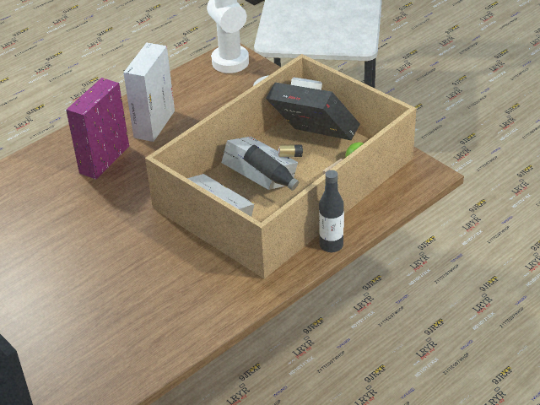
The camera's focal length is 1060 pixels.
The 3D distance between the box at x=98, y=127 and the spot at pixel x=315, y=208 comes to two feet.
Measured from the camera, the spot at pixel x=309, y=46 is twelve feet away.
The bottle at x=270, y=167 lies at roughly nine feet from the camera.
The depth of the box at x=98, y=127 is nine feet.
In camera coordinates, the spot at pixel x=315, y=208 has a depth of nine feet.
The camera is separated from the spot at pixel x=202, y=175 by nine feet.
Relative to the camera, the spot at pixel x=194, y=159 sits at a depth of nine feet.
